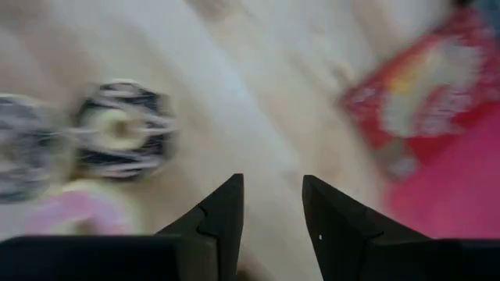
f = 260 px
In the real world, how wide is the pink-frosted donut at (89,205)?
3.3 centimetres
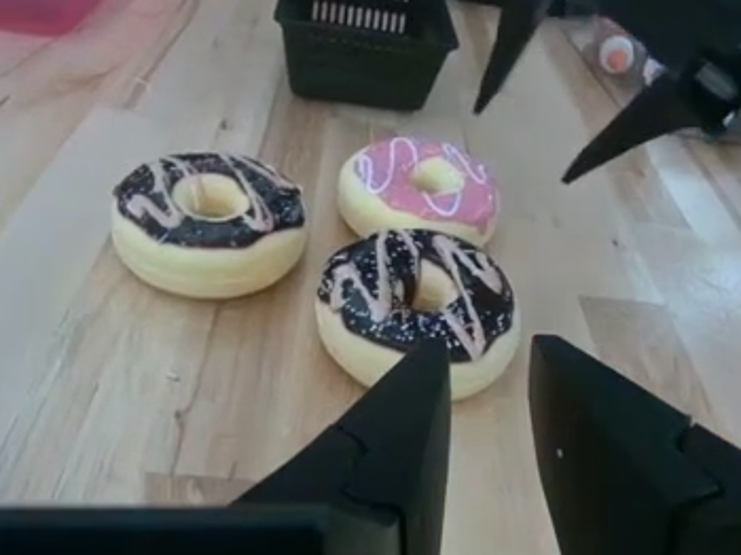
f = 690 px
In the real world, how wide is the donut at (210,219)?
7.7 centimetres
